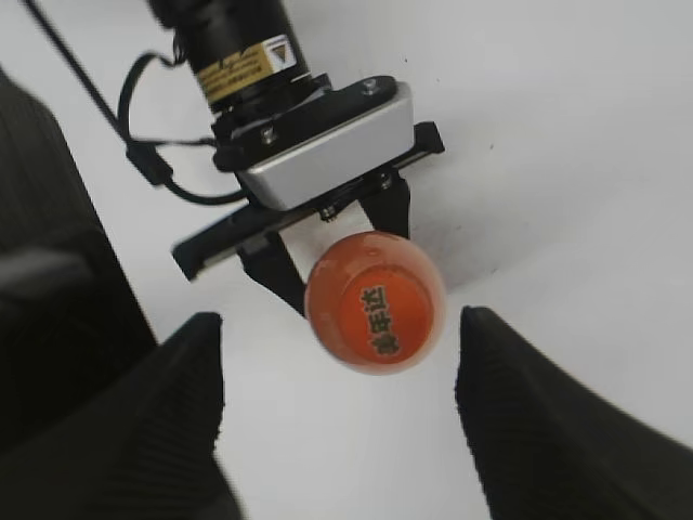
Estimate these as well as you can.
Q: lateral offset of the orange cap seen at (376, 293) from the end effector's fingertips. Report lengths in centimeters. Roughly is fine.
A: Right: 1 cm.
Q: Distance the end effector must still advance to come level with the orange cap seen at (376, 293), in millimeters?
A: 44 mm.
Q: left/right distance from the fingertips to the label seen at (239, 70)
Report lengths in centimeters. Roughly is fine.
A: Left: 5 cm.
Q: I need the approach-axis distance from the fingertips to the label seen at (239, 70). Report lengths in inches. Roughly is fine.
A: 6 in.
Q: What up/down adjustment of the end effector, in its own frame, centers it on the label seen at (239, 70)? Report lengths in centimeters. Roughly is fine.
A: Up: 4 cm.
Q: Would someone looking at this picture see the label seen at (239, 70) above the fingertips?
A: Yes.
